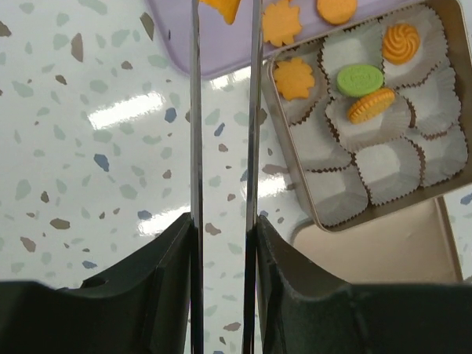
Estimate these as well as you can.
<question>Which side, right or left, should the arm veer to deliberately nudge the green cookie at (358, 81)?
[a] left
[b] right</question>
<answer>[b]</answer>
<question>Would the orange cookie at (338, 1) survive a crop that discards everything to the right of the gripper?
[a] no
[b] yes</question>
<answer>[a]</answer>
